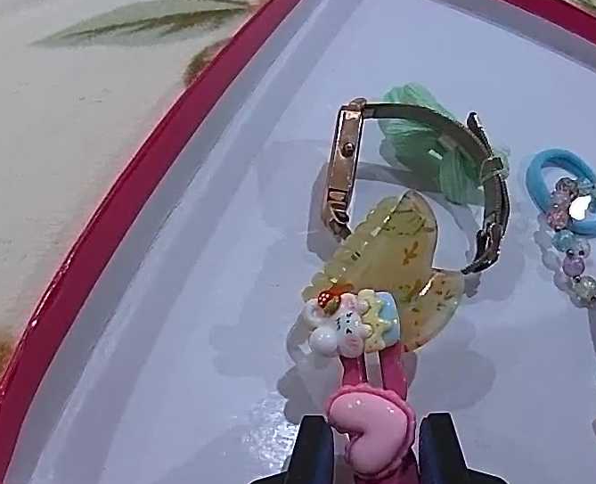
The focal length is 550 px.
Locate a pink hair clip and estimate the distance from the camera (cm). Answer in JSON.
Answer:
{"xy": [365, 426], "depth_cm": 11.6}

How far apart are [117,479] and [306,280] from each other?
79mm

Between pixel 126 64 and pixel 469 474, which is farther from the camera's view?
pixel 126 64

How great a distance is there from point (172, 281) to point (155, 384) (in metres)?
0.031

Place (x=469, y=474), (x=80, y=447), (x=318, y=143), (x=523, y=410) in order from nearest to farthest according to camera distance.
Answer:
(x=469, y=474)
(x=80, y=447)
(x=523, y=410)
(x=318, y=143)

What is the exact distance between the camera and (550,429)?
14.4cm

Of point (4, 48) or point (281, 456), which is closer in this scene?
point (281, 456)

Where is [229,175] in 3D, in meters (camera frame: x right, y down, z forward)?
(-0.023, -0.022, 0.182)

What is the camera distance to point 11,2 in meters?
0.256

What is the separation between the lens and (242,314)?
0.506 feet

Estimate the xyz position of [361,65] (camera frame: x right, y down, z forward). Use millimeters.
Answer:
(25, -76, 227)

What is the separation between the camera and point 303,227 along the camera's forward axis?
174 mm

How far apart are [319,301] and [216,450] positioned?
1.82 inches

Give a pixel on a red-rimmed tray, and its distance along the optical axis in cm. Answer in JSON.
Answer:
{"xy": [152, 180], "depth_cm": 15.5}

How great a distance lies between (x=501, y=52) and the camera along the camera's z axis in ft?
0.819

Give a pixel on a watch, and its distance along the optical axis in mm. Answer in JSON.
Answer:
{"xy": [348, 168], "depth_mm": 159}

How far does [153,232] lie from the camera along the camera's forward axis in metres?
0.162

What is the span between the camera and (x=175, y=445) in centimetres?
13.1

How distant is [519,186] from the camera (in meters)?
0.198

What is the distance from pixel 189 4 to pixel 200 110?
0.313 feet
